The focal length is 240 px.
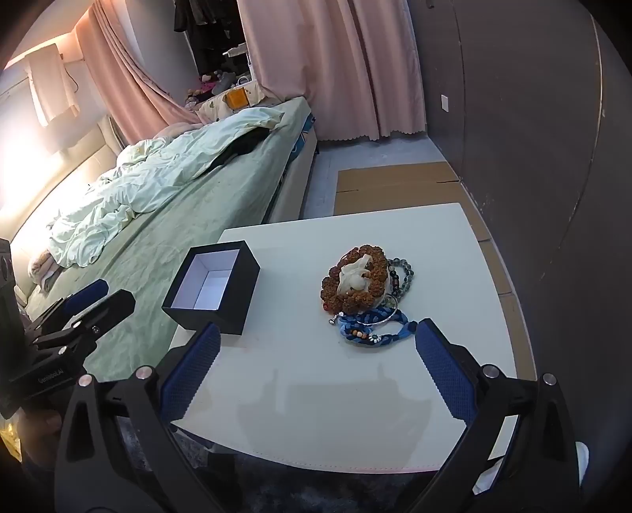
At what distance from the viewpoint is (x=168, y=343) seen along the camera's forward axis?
1.017 feet

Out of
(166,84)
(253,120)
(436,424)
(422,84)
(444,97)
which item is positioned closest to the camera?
(436,424)

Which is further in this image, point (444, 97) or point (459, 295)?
point (444, 97)

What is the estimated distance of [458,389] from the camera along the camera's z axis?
61mm

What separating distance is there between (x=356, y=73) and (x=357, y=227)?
4.614 ft

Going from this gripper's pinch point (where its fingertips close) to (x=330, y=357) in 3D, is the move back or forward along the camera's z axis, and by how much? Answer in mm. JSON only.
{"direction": "forward", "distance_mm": 119}

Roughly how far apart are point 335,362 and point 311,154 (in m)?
1.362

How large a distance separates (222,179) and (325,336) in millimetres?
610

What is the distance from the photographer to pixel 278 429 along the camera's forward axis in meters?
0.199

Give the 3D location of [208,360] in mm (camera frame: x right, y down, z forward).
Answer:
(-45, 45, 88)

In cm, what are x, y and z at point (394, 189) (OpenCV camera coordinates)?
(40.5, -33.1, 118.3)

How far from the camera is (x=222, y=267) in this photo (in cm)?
36.8

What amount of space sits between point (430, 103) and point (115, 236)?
1.881 meters

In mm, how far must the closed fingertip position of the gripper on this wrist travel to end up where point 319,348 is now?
148

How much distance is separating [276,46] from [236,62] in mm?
1737

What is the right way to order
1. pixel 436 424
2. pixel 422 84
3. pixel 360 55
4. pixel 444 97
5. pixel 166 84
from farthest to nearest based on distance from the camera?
1. pixel 166 84
2. pixel 422 84
3. pixel 360 55
4. pixel 444 97
5. pixel 436 424

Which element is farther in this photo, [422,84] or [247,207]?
[422,84]

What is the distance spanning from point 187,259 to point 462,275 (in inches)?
15.49

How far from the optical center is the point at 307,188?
1.400 meters

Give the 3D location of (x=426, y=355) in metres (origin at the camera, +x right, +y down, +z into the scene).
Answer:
(0.047, 0.044, 0.089)

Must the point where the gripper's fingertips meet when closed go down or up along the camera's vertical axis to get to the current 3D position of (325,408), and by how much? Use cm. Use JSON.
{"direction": "down", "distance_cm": 11.9}

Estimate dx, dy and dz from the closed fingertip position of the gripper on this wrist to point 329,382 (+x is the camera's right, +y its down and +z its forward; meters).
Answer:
(0.013, 0.098, 0.098)

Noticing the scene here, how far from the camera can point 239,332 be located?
0.292 meters

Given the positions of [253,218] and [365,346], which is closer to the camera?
[365,346]

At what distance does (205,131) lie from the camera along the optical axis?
1.131 meters

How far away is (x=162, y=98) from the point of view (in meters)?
1.397

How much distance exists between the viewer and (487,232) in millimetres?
835
